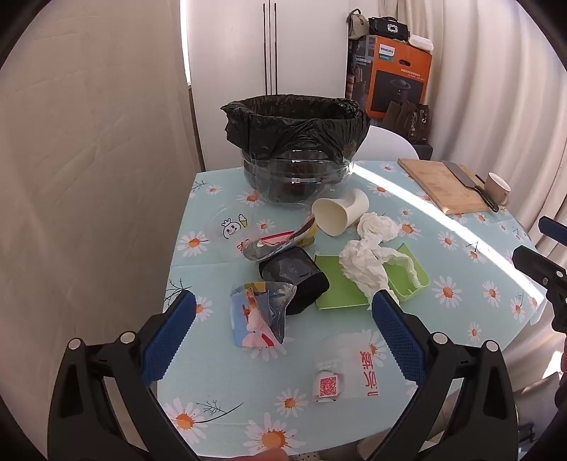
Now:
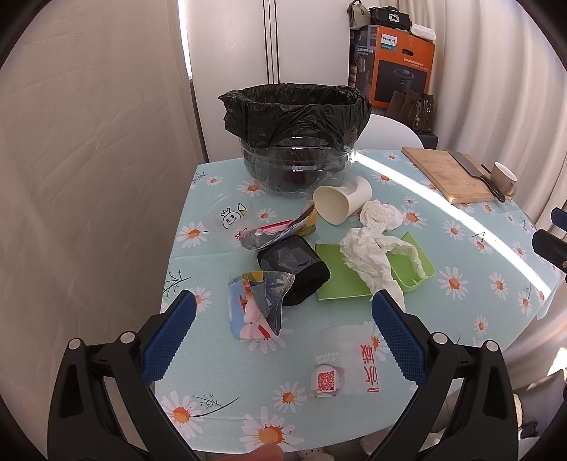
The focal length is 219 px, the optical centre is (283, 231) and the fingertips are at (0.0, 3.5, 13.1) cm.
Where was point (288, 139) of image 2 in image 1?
[289, 152]
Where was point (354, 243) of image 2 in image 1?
[353, 255]
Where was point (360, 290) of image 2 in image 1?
[358, 299]
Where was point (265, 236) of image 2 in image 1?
[267, 247]
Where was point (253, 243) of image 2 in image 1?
[253, 253]
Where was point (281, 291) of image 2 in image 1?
[283, 301]
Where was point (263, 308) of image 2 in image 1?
[266, 318]
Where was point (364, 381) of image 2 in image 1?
[363, 385]
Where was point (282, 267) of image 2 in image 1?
[284, 277]
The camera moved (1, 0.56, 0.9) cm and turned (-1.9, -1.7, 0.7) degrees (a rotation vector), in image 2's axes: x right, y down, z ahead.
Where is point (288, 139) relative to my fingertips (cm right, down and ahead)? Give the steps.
Match in image 1: (289, 152)
Lens distortion: small
With the camera's turn undone = (289, 152) rotated by (1.9, 1.7, -0.7) degrees = (295, 143)
Disparity in x = 295 − 288 = 7 px, too small to triangulate
Depth ≈ 31.0 cm
Right of the camera ≈ 0.7 cm
Down from the camera ≈ -13.8 cm
From the fingertips = (right, down, depth) − fingertips = (0.7, -13.8, 31.0) − (0.0, 3.5, 13.1) = (0.7, -17.3, 17.9) cm
Would the fingertips close on that exact spot? no
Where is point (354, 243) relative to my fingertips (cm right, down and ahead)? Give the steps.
Match in image 1: (353, 255)
Lens distortion: small
With the camera's turn undone = (353, 255) rotated by (1.9, 1.7, -0.7) degrees = (360, 247)
Disparity in x = 360 − 354 = 6 px, too small to triangulate
Depth ≈ 24.3 cm
Right of the camera ≈ 8.2 cm
Down from the camera ≈ 1.4 cm
From the fingertips = (right, down, depth) − fingertips = (8.2, 1.4, 24.3) − (0.0, 3.5, 13.1) = (8.2, -2.1, 11.2) cm
Would the fingertips close on that exact spot? no
